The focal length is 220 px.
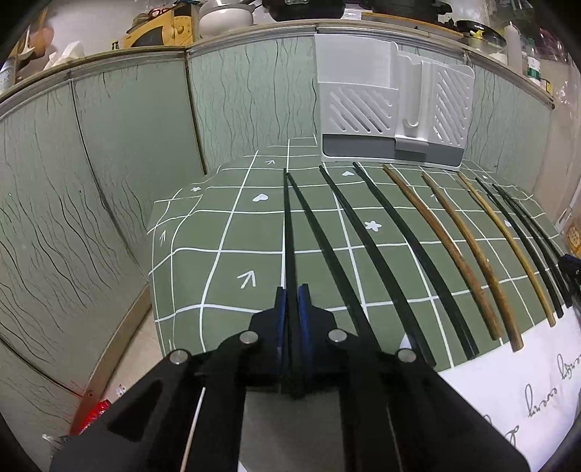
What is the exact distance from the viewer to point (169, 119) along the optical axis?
57.0cm

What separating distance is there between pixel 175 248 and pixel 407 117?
31.8 centimetres

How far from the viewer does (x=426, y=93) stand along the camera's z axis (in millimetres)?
210

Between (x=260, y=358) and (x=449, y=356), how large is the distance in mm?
105

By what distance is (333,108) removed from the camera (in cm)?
24.0

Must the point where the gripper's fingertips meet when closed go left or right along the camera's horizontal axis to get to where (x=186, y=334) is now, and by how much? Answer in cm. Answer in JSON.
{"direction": "left", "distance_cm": 6.3}

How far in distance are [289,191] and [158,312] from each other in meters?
0.18

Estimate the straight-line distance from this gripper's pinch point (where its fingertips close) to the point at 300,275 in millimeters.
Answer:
19

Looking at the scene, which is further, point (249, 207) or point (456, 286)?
point (249, 207)

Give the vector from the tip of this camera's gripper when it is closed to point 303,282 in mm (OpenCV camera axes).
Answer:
(8, -8, 8)

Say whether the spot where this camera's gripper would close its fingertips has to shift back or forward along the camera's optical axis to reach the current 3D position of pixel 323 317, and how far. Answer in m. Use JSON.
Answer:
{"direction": "back", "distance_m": 0.038}

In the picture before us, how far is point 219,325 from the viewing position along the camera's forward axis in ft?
0.38

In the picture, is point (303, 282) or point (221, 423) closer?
point (221, 423)

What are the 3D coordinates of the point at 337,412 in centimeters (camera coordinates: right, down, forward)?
(2.1, 7.8, 7.8)

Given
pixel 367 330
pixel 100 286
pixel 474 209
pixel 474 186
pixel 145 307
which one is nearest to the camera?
pixel 367 330

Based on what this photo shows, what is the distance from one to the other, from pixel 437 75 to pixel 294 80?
469mm

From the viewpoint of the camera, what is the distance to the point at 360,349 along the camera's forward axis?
70 millimetres

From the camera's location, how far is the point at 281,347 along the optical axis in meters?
0.08

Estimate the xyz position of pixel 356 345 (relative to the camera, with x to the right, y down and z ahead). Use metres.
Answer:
(0.024, 0.038, 0.073)

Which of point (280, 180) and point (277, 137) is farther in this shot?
point (277, 137)

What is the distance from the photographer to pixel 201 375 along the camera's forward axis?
63 millimetres

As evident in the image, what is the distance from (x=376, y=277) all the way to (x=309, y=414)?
0.306ft

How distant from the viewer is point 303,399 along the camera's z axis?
84 millimetres

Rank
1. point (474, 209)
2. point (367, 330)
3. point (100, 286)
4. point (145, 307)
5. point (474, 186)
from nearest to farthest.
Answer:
point (367, 330) → point (474, 209) → point (474, 186) → point (100, 286) → point (145, 307)

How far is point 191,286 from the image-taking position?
13.8 centimetres

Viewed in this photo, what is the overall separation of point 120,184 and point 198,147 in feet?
1.26

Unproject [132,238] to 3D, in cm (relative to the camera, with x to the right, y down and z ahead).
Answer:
(-45.1, -0.6, 52.3)
